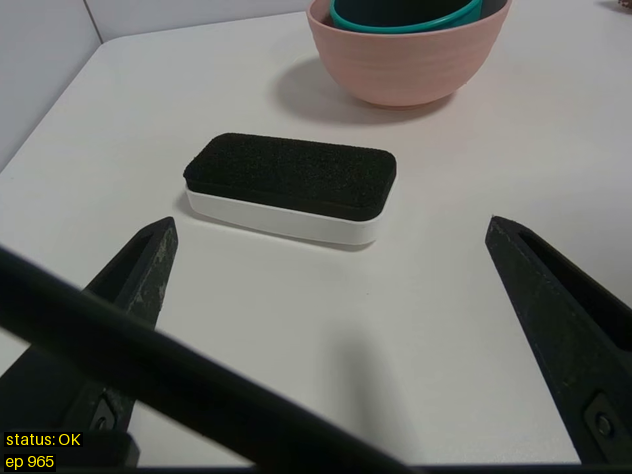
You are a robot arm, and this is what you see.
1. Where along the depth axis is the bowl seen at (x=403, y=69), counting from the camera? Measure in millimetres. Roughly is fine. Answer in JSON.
{"value_mm": 289}
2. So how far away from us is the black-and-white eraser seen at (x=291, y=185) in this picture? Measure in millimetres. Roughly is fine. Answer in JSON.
{"value_mm": 239}
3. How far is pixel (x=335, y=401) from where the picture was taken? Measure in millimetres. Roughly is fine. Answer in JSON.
{"value_mm": 180}
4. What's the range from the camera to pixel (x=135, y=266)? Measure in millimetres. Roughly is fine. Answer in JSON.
{"value_mm": 93}
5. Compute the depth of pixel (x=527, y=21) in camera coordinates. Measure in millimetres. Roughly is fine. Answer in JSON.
{"value_mm": 460}
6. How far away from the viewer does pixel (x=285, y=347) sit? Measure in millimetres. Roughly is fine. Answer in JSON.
{"value_mm": 201}
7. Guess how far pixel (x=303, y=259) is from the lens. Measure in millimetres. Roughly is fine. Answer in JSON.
{"value_mm": 240}
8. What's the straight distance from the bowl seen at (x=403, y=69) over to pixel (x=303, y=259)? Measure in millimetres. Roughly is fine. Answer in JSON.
{"value_mm": 150}
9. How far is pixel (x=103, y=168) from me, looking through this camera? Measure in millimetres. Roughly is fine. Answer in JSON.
{"value_mm": 329}
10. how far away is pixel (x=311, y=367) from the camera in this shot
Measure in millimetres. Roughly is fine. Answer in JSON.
{"value_mm": 192}
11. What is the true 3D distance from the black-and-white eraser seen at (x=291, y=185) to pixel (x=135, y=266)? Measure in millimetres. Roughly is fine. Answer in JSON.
{"value_mm": 152}
